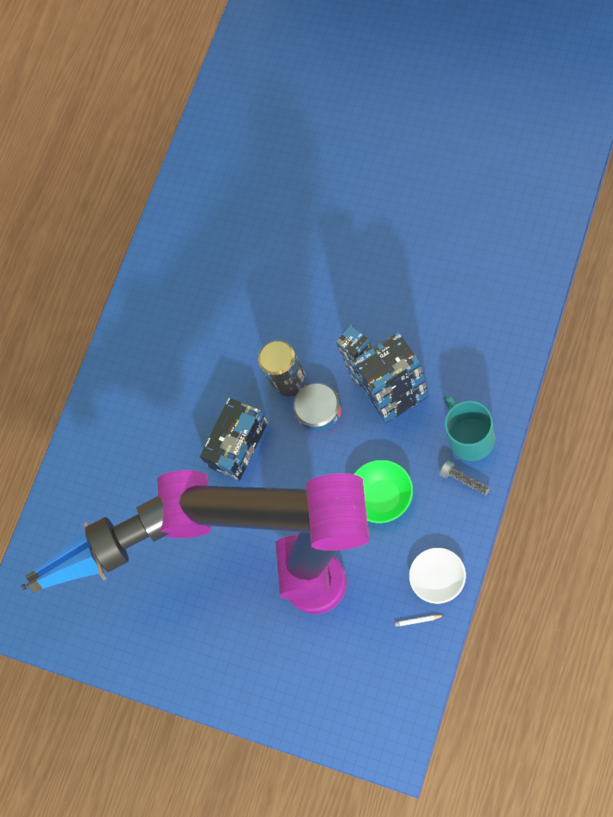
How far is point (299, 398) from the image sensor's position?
2.33 m

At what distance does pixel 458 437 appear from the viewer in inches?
90.02

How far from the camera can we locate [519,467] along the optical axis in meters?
2.98

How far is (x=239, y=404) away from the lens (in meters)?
2.31

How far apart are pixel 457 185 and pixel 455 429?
494 mm

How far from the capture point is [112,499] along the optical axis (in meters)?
2.37

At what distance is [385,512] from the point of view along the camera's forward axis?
2265mm

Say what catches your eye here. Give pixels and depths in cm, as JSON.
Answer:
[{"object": "pencil", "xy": [417, 620], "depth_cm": 218.9}]

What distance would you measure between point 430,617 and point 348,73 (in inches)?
43.83

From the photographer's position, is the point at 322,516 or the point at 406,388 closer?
the point at 322,516

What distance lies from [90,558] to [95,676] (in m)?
0.33

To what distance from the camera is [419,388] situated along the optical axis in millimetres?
2270

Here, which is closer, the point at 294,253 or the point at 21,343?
the point at 294,253

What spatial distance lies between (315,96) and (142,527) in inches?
39.82

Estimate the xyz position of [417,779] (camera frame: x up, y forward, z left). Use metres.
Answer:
(-0.609, 2.110, -0.183)

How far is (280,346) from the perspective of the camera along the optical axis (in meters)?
2.28

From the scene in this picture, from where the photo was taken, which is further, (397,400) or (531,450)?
(531,450)

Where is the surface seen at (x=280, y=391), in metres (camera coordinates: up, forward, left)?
(0.031, 2.352, 0.047)
